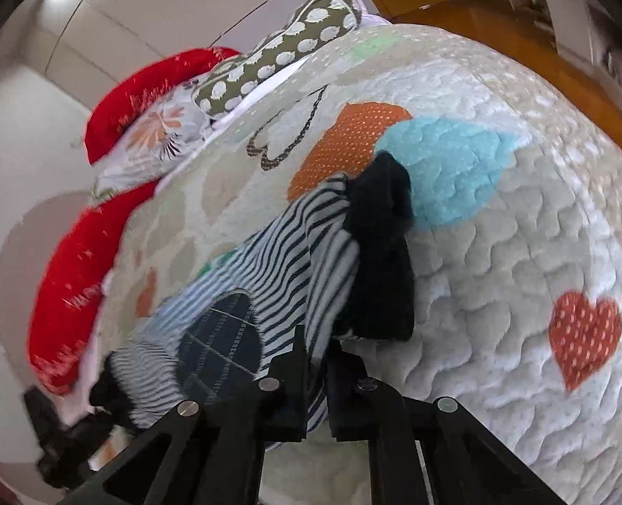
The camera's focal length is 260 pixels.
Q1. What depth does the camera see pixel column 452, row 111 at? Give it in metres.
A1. 0.138 m

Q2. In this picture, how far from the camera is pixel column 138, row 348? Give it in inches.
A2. 9.1 in

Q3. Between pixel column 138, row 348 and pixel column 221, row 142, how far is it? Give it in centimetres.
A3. 34.4 cm

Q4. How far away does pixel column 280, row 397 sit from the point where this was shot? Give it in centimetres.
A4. 7.3 cm

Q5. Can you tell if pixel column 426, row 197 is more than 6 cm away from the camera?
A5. Yes

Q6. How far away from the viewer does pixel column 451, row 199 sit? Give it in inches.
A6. 4.8 in

